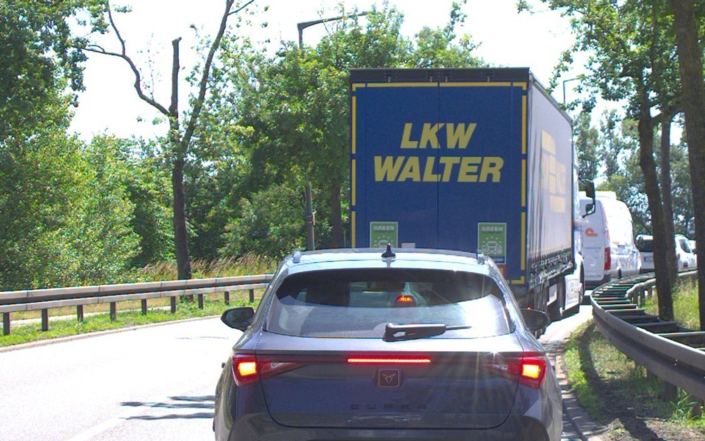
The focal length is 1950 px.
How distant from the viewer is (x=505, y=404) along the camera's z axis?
888 cm

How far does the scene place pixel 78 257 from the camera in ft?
155

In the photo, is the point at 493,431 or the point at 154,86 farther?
the point at 154,86

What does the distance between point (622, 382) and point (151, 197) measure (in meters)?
44.0

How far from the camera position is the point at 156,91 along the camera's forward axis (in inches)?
1686

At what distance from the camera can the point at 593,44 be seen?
29428 millimetres

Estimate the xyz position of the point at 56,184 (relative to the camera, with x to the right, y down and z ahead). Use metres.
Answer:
(-6.77, -0.83, 44.46)

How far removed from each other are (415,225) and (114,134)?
2655cm

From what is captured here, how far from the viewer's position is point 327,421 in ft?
28.8

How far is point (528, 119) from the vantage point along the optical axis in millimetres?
27644

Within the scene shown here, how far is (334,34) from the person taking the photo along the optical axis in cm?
5547

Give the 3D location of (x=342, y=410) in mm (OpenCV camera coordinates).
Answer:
(-46, 856, 8834)

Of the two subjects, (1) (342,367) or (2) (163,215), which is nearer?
(1) (342,367)

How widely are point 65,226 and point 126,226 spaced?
5.46 m

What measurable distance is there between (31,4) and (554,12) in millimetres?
8065

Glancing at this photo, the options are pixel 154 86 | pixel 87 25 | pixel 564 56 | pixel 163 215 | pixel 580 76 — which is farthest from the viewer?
pixel 163 215

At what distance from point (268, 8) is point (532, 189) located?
1715cm

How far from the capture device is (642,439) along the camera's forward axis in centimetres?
1360

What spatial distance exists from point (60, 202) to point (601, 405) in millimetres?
30681

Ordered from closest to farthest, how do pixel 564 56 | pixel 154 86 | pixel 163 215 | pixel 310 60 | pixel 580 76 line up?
pixel 564 56 → pixel 580 76 → pixel 154 86 → pixel 310 60 → pixel 163 215

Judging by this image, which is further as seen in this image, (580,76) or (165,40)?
(165,40)

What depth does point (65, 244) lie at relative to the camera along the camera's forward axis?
48.0 metres

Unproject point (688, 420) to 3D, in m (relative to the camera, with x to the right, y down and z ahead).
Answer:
(2.54, 1.51, 14.82)
